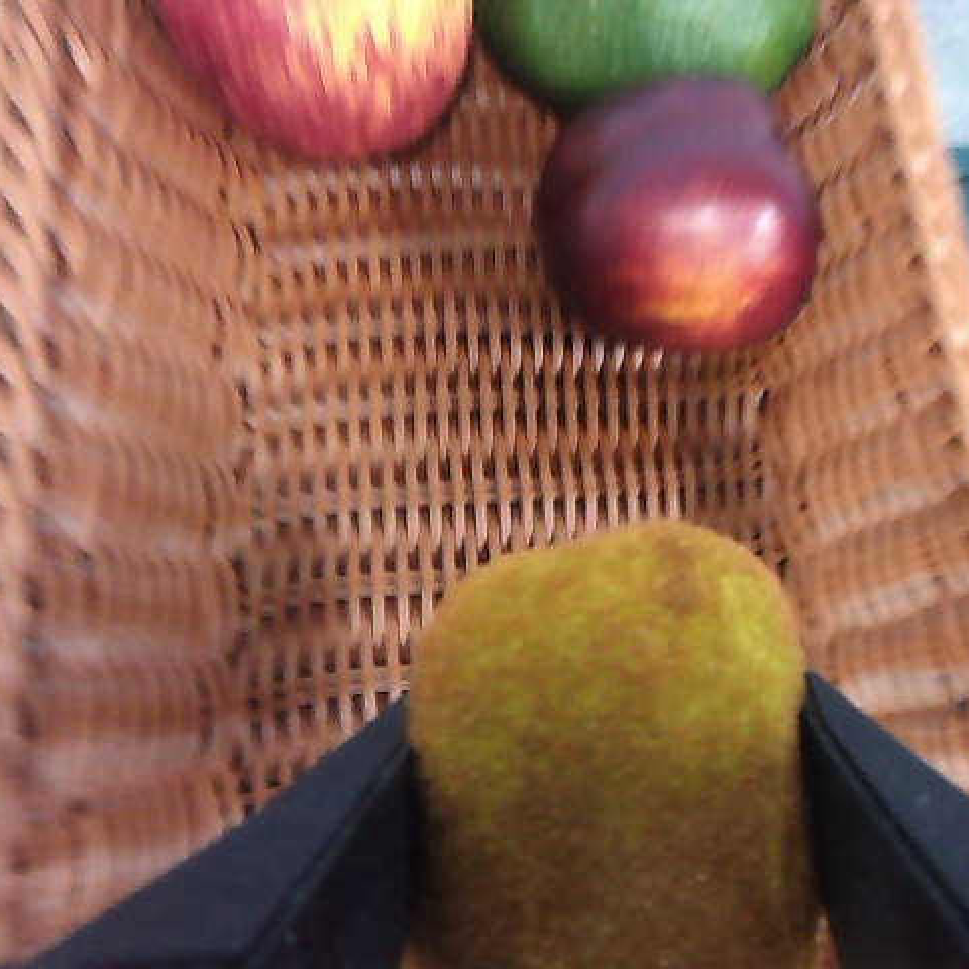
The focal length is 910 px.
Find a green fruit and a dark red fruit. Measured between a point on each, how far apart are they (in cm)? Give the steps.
Green fruit: at (644, 35), depth ≈ 21.3 cm
Dark red fruit: at (683, 214), depth ≈ 19.0 cm
Offset in the image plane ≈ 4.9 cm
Depth offset = 21.3 - 19.0 = 2.3 cm
Total distance = √(offset in the image plane² + depth offset²) = √(4.9² + 2.3²) = 5.4 cm
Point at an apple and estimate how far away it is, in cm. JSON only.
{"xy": [321, 73], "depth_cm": 19.6}
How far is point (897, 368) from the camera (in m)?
0.203
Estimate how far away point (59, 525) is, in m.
0.164
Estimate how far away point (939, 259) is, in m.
0.199
